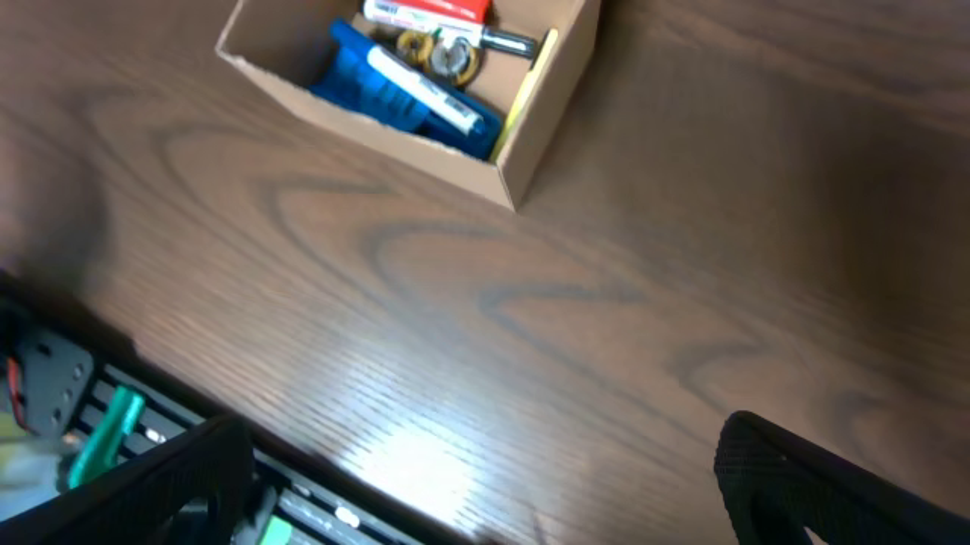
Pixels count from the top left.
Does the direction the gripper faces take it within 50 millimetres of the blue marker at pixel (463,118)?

yes

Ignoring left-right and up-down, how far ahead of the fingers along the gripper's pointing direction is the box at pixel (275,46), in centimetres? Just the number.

29.0

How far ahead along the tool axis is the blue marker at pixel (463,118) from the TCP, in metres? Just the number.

0.262

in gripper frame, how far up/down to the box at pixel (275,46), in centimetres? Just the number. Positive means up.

7.2

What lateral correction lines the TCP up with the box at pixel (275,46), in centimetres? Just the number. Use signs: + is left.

14.1

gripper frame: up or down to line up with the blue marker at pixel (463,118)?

up

